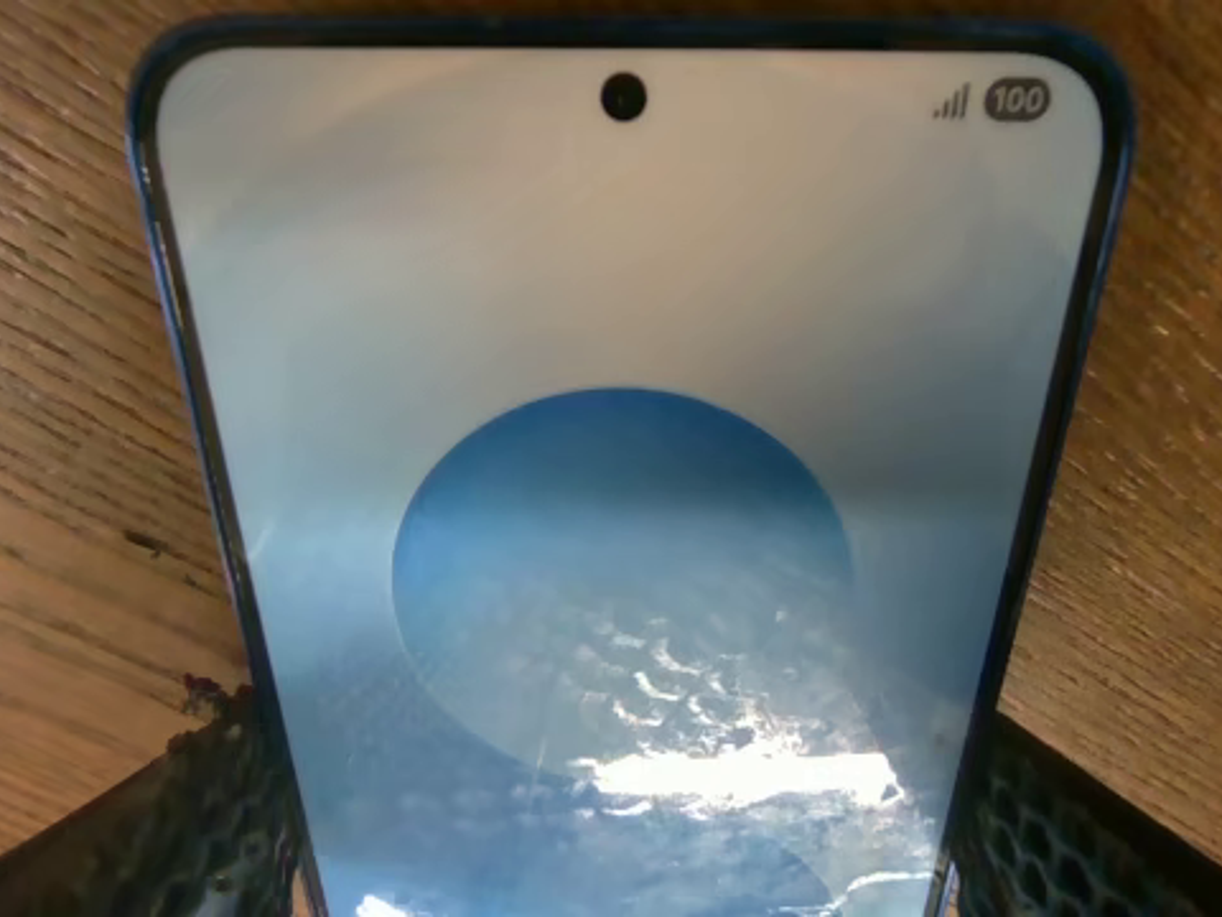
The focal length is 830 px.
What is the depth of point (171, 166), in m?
0.062
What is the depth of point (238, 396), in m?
0.069
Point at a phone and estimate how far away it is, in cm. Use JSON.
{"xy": [630, 284], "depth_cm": 6.5}
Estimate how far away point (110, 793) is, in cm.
7.0
